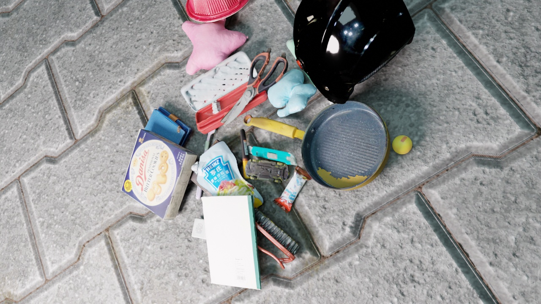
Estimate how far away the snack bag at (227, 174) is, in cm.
93.6
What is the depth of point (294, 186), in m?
0.882
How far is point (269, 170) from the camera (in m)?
0.902
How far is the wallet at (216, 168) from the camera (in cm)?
97.3
